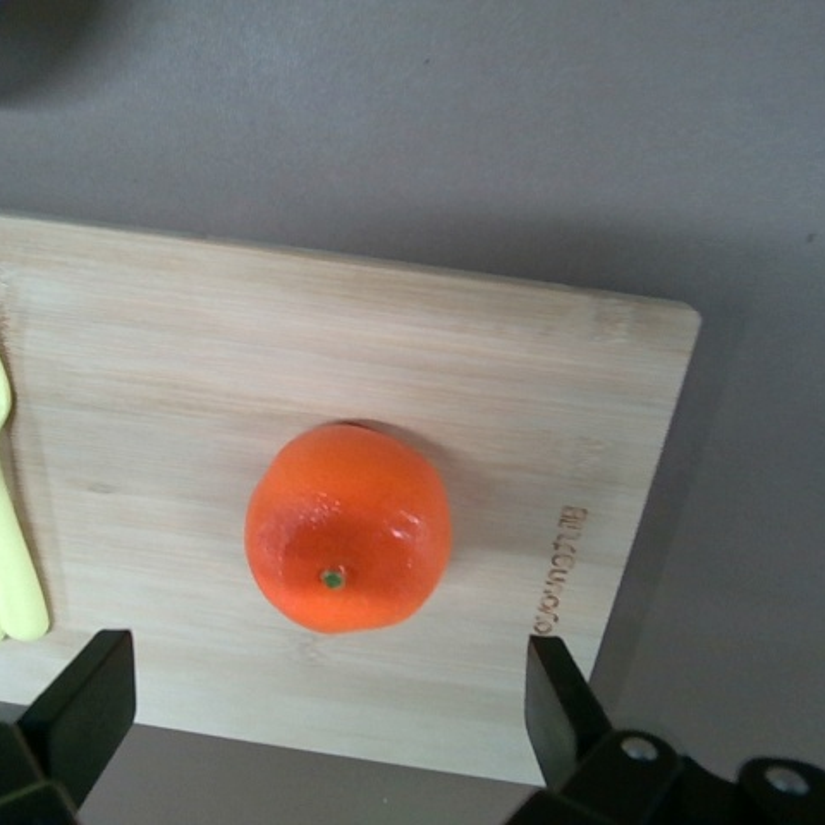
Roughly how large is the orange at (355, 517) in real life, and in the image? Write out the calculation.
Physical size ~ 7.4 cm
Endpoints: (302, 625), (395, 439)
Apparent size = sqrt((395 - 302)**2 + (625 - 439)**2) = 208 px
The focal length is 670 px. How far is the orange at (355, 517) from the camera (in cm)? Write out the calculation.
Distance from the camera = focal length * physical size / apparent size = 670 * 7.4 / 208 = 23.8 cm
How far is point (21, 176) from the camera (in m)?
0.248
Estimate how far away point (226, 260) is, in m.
0.243
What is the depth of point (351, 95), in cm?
23.1
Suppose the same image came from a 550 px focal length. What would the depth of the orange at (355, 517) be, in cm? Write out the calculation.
Distance from the camera = focal length * physical size / apparent size = 550 * 7.4 / 208 = 19.6 cm
